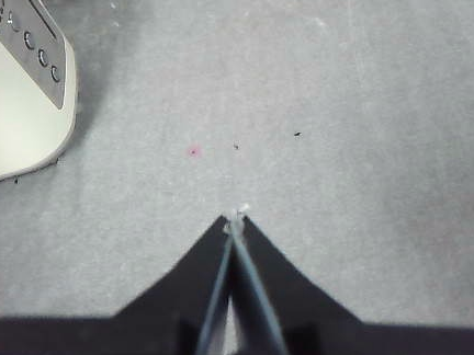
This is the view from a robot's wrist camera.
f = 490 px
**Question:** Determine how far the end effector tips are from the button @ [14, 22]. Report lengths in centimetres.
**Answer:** 28.6 cm.

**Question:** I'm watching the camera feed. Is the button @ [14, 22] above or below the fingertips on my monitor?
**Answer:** Above.

